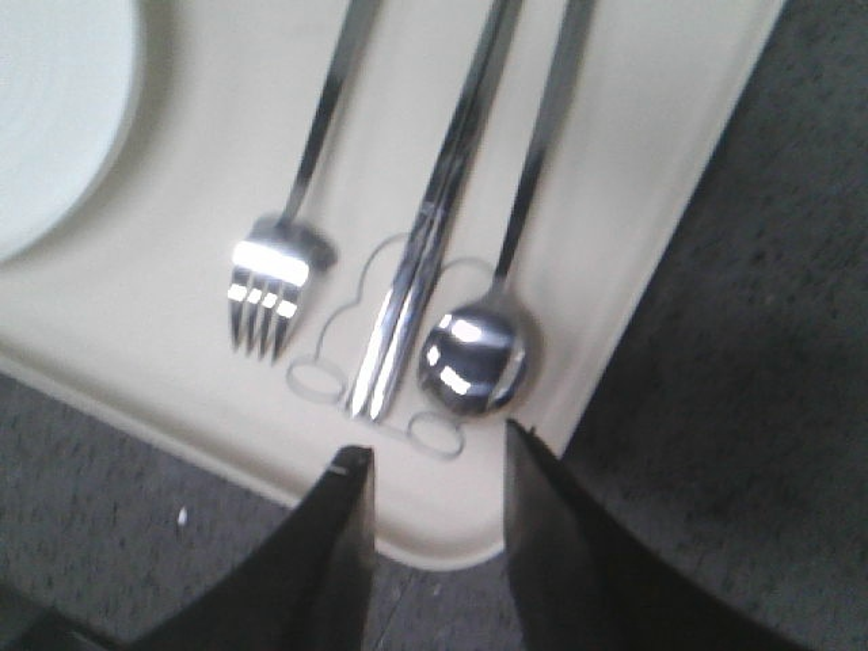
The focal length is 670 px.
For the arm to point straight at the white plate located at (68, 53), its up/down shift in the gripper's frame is 7.2 cm up.
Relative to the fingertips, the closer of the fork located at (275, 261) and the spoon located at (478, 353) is the spoon.
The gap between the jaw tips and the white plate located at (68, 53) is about 21.3 cm.
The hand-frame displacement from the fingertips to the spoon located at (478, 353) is 1.2 cm right, 2.1 cm down and 10.6 cm forward.
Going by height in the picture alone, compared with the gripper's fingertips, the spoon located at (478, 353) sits higher.
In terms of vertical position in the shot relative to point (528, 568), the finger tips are further up.
